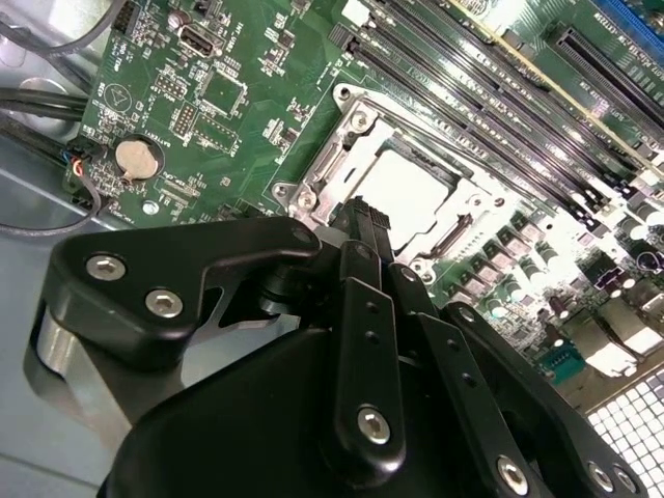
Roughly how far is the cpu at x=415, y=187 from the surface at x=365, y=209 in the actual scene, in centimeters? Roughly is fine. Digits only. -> 4
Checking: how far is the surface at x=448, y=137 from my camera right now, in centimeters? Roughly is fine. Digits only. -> 19
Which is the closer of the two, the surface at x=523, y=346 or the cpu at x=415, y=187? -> cpu at x=415, y=187
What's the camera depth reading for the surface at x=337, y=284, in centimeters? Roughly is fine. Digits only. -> 11
